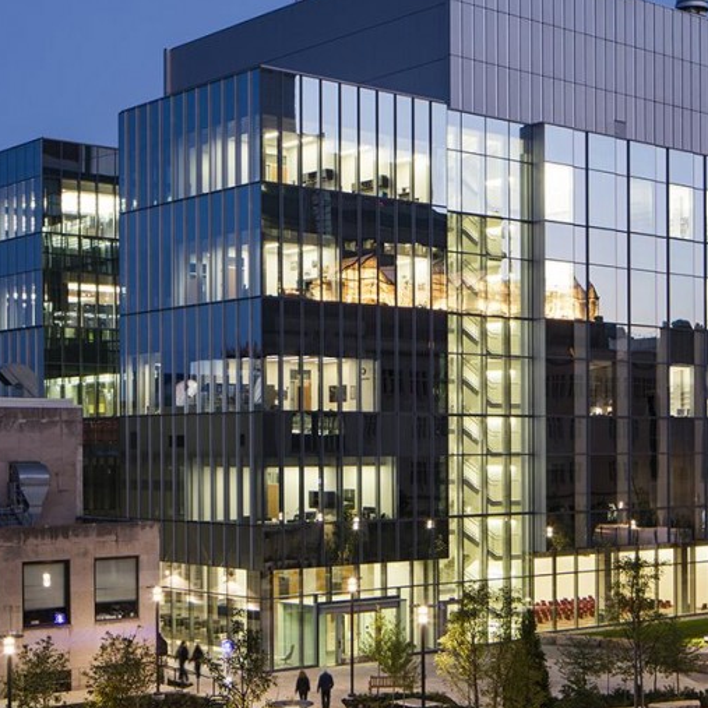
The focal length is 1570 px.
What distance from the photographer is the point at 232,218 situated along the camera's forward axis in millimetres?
64898

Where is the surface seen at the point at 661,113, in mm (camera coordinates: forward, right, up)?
(79121, 15524, 12137)

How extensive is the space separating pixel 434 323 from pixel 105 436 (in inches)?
735

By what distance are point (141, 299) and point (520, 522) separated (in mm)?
20245

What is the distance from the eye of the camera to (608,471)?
249ft

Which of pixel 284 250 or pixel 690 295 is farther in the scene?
pixel 690 295

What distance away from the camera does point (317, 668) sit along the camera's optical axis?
208 ft

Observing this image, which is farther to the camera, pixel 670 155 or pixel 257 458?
pixel 670 155

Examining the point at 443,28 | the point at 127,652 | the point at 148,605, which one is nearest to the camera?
the point at 127,652

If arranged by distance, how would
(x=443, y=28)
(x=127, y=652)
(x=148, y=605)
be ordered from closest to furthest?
1. (x=127, y=652)
2. (x=148, y=605)
3. (x=443, y=28)

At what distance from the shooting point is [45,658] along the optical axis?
158 feet

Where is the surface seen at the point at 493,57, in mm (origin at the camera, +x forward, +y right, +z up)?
(71929, 6411, 13591)

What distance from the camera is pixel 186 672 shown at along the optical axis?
195ft

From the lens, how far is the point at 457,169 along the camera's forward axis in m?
70.2

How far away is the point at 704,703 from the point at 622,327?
86.4 ft

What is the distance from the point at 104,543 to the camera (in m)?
57.8

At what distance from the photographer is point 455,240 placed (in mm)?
70085

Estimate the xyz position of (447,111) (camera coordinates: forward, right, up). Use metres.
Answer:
(69.76, 4.17, 10.82)

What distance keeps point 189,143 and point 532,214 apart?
1682 centimetres

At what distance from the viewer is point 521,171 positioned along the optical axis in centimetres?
7343

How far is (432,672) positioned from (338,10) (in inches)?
1267

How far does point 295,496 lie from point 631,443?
20499 millimetres

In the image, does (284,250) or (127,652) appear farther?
(284,250)
